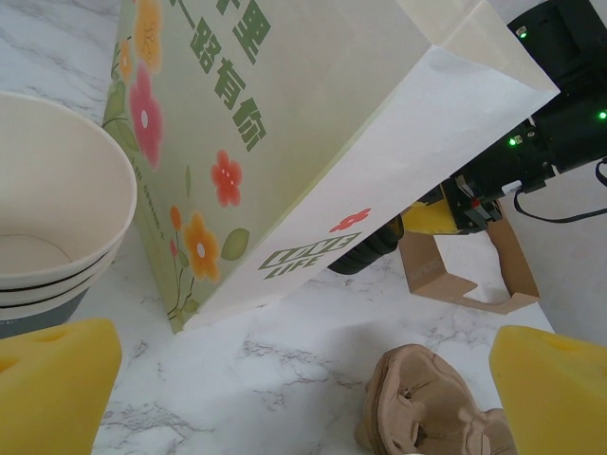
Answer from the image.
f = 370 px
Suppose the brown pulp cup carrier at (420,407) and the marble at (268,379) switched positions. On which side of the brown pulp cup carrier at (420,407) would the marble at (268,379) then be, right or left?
Right

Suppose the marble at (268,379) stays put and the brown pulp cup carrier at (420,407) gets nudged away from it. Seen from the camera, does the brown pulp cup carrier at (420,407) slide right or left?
Right

